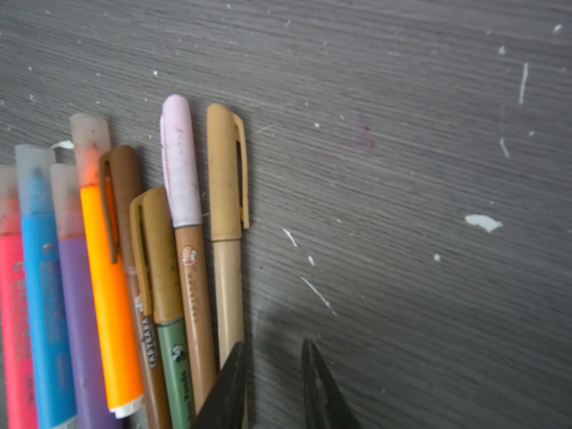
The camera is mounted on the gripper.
How far do you reckon the spot at pixel (49, 28) is from the capped pens near (108, 282)?
A: 43.7 centimeters B: 15.0 centimeters C: 25.6 centimeters D: 74.5 centimeters
B

How far do you reckon the spot at pixel (385, 277) is from the spot at pixel (550, 304)?
A: 0.7 centimeters B: 1.4 centimeters C: 2.9 centimeters D: 6.1 centimeters
D

How far do you reckon the spot at pixel (375, 51) is from the spot at pixel (242, 218)?
A: 9.5 centimeters B: 4.5 centimeters C: 2.1 centimeters D: 1.0 centimeters
A

How far do you reckon the spot at pixel (163, 23) is from the spot at pixel (27, 332)?
A: 2.9 centimeters B: 16.3 centimeters C: 5.2 centimeters D: 9.2 centimeters
B

What depth would a depth sensor at the camera report for the capped pens near (108, 282)?
A: 10.6 centimeters B: 19.1 centimeters C: 3.2 centimeters D: 5.8 centimeters
A

